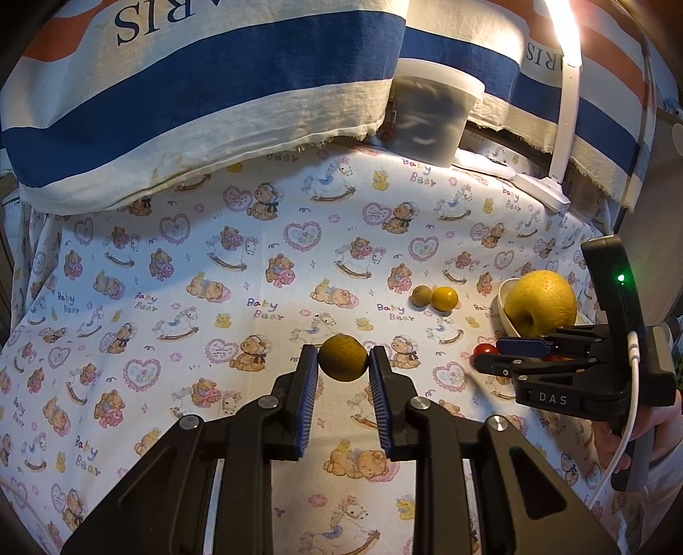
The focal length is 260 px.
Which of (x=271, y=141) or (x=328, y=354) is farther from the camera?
(x=271, y=141)

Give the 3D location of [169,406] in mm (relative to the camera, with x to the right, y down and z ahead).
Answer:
(-123, 87, 145)

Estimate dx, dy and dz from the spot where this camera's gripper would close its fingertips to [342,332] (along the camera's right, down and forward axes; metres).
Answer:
(0.003, 0.008, 0.105)

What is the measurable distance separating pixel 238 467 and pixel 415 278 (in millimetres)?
275

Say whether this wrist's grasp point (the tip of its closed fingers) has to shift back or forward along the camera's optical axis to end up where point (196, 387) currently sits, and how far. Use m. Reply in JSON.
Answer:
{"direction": "forward", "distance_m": 0.033}

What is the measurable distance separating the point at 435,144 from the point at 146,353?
1.086 ft

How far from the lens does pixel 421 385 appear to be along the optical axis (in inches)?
7.83

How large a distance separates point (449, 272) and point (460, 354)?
0.111 meters

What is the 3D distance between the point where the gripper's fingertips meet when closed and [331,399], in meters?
0.069

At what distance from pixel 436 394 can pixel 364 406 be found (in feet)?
0.206

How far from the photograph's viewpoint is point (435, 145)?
224mm

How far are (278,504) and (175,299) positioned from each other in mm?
210

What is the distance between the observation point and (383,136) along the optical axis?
0.849ft

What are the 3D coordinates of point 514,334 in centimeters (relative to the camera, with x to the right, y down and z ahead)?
(18.3, 5.1, 22.8)

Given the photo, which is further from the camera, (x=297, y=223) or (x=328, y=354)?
(x=297, y=223)

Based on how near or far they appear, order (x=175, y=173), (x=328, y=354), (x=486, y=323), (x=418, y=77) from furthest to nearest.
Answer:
(x=486, y=323) → (x=418, y=77) → (x=175, y=173) → (x=328, y=354)

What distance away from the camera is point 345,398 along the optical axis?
0.595ft

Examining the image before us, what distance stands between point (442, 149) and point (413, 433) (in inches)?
10.12

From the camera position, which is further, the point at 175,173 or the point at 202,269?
the point at 202,269

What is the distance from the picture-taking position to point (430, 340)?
0.794 ft

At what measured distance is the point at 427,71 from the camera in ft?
0.558

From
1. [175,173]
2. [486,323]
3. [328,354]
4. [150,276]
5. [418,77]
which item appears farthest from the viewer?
[486,323]

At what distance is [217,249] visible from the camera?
0.786ft

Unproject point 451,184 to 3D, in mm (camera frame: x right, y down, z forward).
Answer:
(113, -102, 234)

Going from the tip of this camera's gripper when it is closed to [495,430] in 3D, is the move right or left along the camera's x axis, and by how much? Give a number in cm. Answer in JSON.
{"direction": "right", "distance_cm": 4.8}

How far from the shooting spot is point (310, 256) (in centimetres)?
26.4

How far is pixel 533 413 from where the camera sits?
0.177 metres
